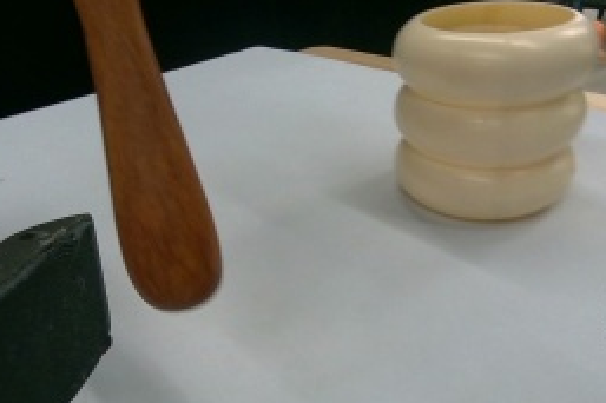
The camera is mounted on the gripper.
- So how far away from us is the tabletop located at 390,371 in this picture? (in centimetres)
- 20.4 centimetres
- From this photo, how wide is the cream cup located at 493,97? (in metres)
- 0.098 metres
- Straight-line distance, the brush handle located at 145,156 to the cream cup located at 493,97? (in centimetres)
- 16.9 centimetres
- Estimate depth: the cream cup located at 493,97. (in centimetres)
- 24.3 centimetres
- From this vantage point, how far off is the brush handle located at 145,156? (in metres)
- 0.148 metres
